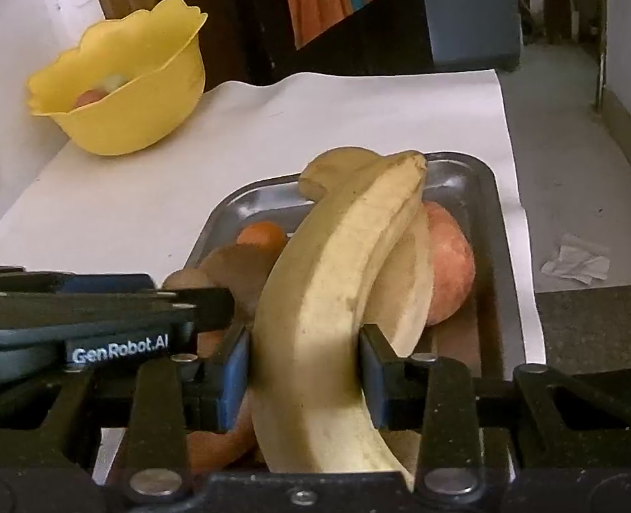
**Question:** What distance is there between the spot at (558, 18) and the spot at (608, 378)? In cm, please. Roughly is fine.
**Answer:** roughly 184 cm

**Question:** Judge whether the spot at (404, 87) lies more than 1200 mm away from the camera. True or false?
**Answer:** false

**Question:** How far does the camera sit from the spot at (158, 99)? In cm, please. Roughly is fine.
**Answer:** Depth: 46 cm.

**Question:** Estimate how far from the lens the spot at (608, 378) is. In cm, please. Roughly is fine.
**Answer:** Estimated at 84 cm.

